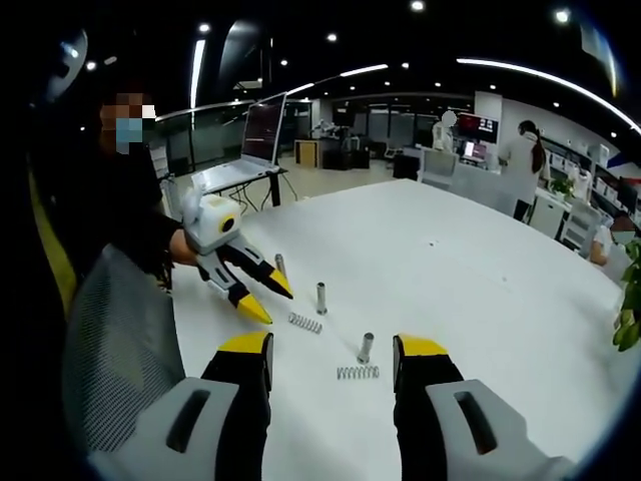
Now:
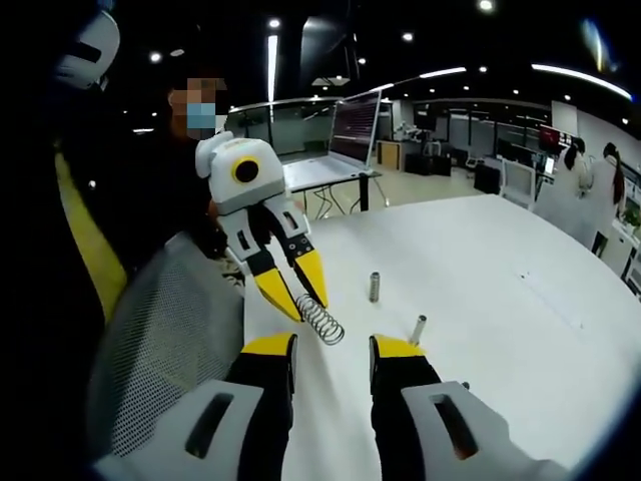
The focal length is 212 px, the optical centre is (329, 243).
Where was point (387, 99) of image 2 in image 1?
[306, 99]
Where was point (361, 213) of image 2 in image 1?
[273, 209]
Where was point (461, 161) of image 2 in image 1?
[379, 153]
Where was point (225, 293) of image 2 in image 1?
[156, 294]
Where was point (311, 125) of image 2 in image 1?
[230, 130]
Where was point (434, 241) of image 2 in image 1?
[342, 225]
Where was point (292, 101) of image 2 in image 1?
[214, 107]
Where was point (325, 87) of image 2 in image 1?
[244, 91]
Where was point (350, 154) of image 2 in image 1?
[259, 155]
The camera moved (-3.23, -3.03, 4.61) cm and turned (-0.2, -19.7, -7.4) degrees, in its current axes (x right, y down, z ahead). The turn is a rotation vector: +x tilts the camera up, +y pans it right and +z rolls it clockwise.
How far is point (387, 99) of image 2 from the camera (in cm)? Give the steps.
Match in image 1: (306, 99)
Lens distortion: too large to triangulate
Depth by eye ≈ 481.5 cm
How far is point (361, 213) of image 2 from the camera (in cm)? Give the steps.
Match in image 1: (273, 209)
Lens distortion: small
Without the rotation = (273, 209) rotated by (0.2, 19.7, 7.4) degrees = (352, 207)
Disparity in x = 352 - 361 = -9 px, too small to triangulate
Depth by eye ≈ 69.3 cm
